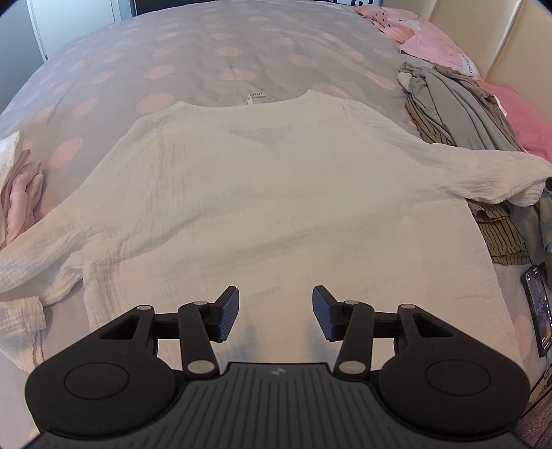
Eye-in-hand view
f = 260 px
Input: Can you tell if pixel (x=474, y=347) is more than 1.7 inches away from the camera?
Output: yes
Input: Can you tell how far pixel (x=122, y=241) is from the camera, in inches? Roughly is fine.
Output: Estimated at 10 inches.
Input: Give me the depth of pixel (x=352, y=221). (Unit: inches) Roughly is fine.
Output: Pixel (x=352, y=221) sits about 12 inches away.
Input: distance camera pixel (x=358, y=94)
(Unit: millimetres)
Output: It's about 452 millimetres away.
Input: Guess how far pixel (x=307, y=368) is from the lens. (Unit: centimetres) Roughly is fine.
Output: It's roughly 6 centimetres from the lens.
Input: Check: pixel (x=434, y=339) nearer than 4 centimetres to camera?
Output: no
